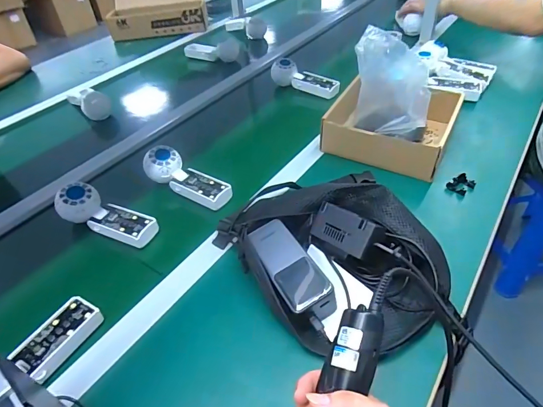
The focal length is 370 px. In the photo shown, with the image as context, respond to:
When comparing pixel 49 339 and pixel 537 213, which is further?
pixel 537 213

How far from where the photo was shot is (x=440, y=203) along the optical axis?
1.912ft

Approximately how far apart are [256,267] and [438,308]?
0.206 m

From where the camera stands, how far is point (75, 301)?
454mm

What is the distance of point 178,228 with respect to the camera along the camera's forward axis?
588mm

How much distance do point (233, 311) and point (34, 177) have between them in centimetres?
95.7

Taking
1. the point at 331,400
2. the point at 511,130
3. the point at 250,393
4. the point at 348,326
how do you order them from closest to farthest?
the point at 331,400, the point at 348,326, the point at 250,393, the point at 511,130

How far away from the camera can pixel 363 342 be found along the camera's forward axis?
319 millimetres

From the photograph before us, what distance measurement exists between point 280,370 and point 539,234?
3.552 ft

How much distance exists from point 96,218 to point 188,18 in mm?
903

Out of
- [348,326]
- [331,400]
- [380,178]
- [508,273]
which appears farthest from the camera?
[508,273]

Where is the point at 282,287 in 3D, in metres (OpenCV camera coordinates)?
(0.013, 0.097, 0.422)

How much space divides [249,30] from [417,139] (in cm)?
76.6

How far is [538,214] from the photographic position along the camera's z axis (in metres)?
1.104

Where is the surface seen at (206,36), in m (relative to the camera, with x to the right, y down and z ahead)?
(-0.218, -0.556, 1.223)

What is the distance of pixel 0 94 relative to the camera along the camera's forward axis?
3.493 ft

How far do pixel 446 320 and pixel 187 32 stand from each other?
3.889 feet

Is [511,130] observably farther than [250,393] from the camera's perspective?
Yes

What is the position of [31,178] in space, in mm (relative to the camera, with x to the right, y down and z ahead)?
(-719, -76, 1097)

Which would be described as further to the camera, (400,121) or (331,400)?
(400,121)

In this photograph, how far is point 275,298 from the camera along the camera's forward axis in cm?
41.8

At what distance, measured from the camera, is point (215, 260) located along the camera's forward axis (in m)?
0.508

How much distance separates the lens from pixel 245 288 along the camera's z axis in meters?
0.472
